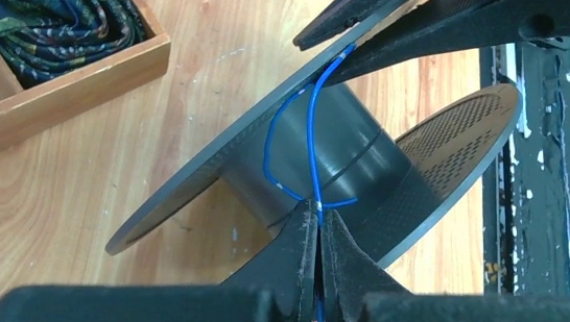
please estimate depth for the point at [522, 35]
13.1 cm.
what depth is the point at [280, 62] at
36.3 cm.
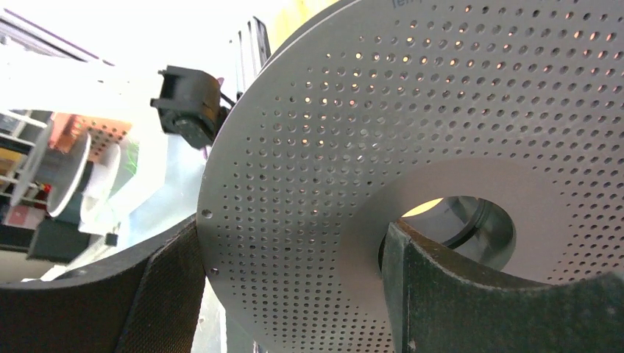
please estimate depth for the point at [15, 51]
35.3 cm.
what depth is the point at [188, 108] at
38.0 cm.
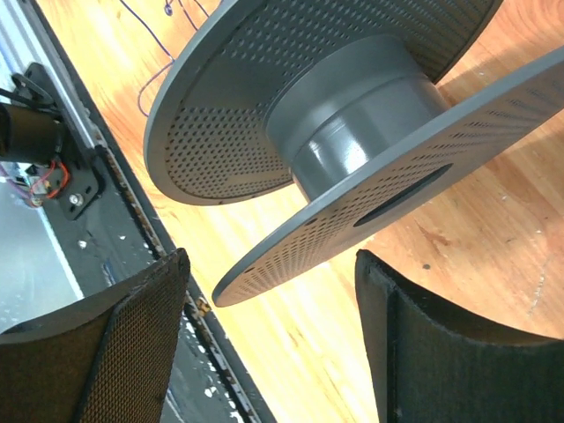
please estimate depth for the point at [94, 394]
7.6 cm.
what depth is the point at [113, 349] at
8.4 cm.
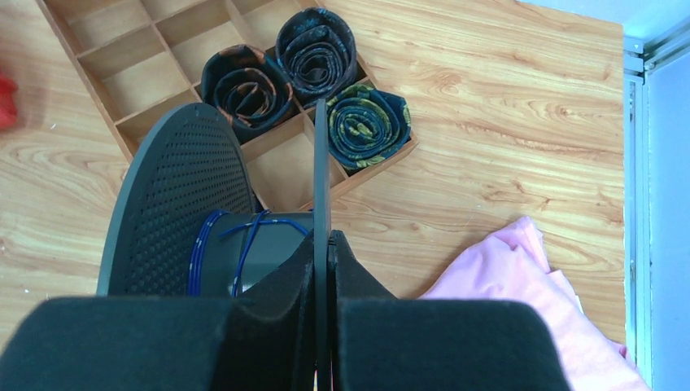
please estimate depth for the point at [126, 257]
11.0 cm.
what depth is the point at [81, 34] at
40.1 cm.
